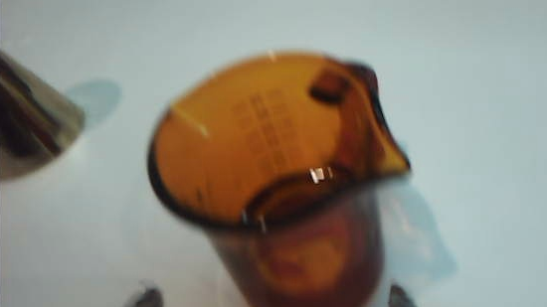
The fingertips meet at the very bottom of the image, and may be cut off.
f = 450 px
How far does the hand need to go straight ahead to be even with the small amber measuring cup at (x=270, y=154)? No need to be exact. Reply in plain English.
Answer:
The approach-axis offset between the TCP and the small amber measuring cup at (x=270, y=154) is 6 cm.
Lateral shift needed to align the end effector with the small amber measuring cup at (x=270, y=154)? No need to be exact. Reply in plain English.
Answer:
In the left-right direction, the small amber measuring cup at (x=270, y=154) is displaced from the claw by 1 cm to the left.
